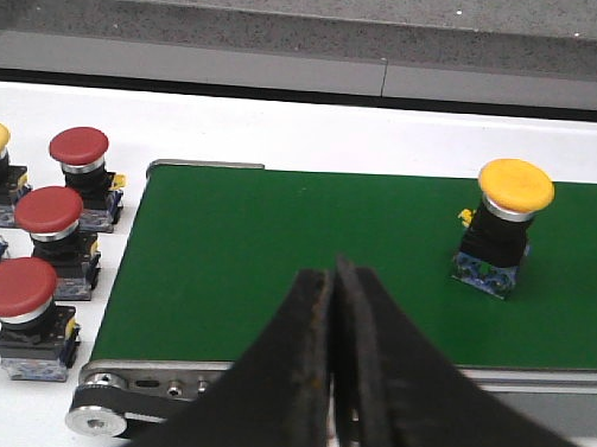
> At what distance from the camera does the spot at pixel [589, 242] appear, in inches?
Close to 15 in.
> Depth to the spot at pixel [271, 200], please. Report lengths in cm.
It's roughly 39 cm from the lens.
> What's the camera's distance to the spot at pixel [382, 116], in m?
Depth: 0.58 m.
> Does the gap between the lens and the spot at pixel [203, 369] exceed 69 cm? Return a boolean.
false
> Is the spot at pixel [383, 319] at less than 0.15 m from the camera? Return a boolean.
true
